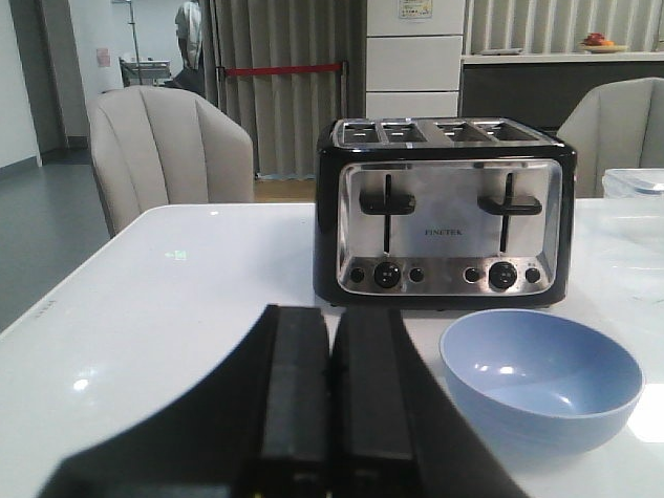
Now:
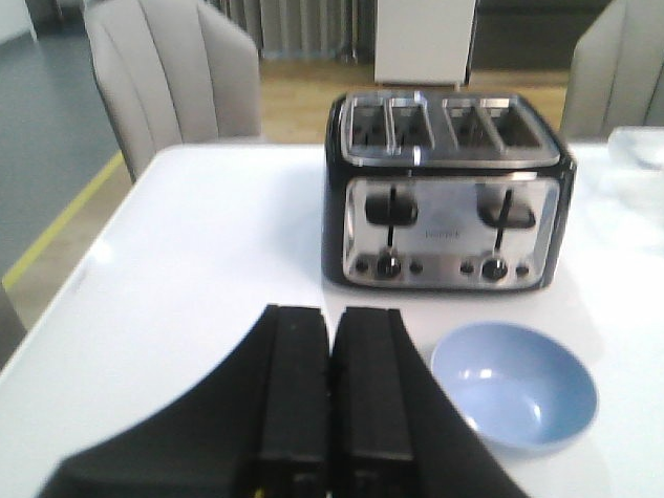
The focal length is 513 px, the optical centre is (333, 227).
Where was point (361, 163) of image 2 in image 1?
[353, 149]
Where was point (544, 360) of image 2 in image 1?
[571, 348]
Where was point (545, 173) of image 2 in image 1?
[546, 155]
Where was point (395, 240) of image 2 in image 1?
[393, 243]
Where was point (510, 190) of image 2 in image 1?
[511, 173]
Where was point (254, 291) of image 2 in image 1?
[238, 315]
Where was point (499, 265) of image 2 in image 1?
[507, 269]
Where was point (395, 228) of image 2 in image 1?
[392, 222]
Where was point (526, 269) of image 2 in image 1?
[536, 273]
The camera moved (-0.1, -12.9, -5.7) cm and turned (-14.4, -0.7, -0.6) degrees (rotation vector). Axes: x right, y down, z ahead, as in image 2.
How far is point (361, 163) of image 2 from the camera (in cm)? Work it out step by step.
Match in image 1: (353, 149)
Lens distortion: small
Without the rotation = (353, 149) rotated by (14.4, 0.7, 0.6) degrees = (363, 9)
Parallax in y = 9 - 163 = -154 px
Pixels from centre = 9 - 227 = -218 px
Depth = (focal length × move down - pixels from centre × move ahead) / parallax = (513 × (-12.9) - (-218) × (-5.7)) / (-154) = (-6617.7 - 1242.6) / (-154) = -7860.3 / (-154) = 51.0 cm
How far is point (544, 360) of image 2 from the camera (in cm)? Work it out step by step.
Match in image 1: (571, 348)
Lens distortion: small
Without the rotation = (571, 348) rotated by (14.4, 0.7, 0.6) degrees = (571, 220)
Parallax in y = 220 - 360 = -140 px
Pixels from centre = 220 - 227 = -7 px
Depth = (focal length × move down - pixels from centre × move ahead) / parallax = (513 × (-12.9) - (-7) × (-5.7)) / (-140) = (-6617.7 - 39.9) / (-140) = -6657.6 / (-140) = 47.6 cm
